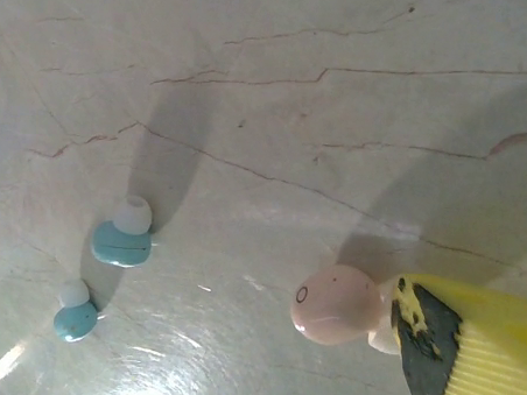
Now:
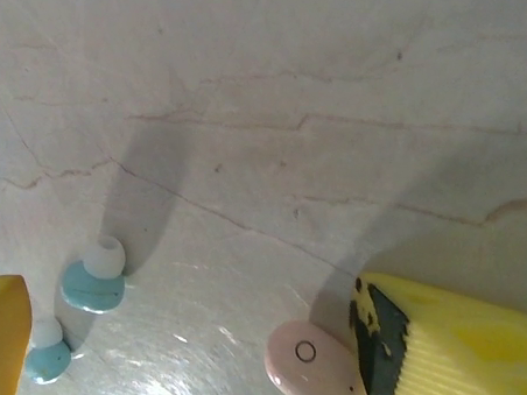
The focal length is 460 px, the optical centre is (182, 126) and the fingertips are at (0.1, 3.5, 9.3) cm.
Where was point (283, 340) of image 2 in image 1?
[306, 278]
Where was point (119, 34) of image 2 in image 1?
[145, 2]
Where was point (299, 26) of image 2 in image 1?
out of view
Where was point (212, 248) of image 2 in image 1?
[236, 200]
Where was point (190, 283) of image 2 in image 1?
[215, 235]
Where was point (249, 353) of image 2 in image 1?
[271, 296]
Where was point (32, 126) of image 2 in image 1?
[58, 96]
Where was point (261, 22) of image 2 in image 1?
out of view
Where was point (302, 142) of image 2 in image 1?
[321, 94]
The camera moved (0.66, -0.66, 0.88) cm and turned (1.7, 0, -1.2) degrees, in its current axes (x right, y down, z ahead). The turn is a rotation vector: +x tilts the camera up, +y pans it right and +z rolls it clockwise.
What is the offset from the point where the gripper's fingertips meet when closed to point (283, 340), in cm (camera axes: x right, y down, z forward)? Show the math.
In image 1: (306, 278)
Lens distortion: small
With the camera's turn undone = (306, 278) rotated by (-1.7, 0, 1.2) degrees = (304, 296)
Shift in y = 296 - 340 = -44 px
Pixels from centre = 296 - 126 = 170 px
Depth = (focal length * move down - pixels from centre * move ahead) / shift = (460 * (-0.66) - 170 * 0.88) / (-44) = (-303.6 - 149.6) / (-44) = -453.2 / (-44) = 10.3 cm
Right of the camera = (x - centre x) * depth / focal length = (283 - 182) * 10.3 / 460 = 2.3 cm
Down from the camera = (y - centre y) * depth / focal length = (340 - 126) * 10.3 / 460 = 4.8 cm
Offset = (right, down, depth) - fingertips = (2.3, 4.8, 10.3) - (0.1, 3.5, 9.3) = (2.2, 1.3, 1.0) cm
Between the fingers? maybe
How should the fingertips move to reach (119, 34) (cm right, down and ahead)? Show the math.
In image 1: (145, 2)
Lens distortion: small
With the camera's turn undone = (145, 2) rotated by (-1.7, 0, 1.2) degrees = (148, 16)
Shift in x = 148 - 119 = 29 px
Pixels from centre = 148 - 182 = -34 px
Depth = (focal length * move right - pixels from centre * move ahead) / shift = (460 * 0.66 - (-34) * 0.88) / 29 = (303.6 - (-29.92)) / 29 = 333.52 / 29 = 11.5 cm
Right of the camera = (x - centre x) * depth / focal length = (119 - 182) * 11.5 / 460 = -1.6 cm
Down from the camera = (y - centre y) * depth / focal length = (34 - 126) * 11.5 / 460 = -2.3 cm
Offset = (right, down, depth) - fingertips = (-1.6, -2.3, 11.5) - (0.1, 3.5, 9.3) = (-1.7, -5.8, 2.2) cm
Between the fingers? no
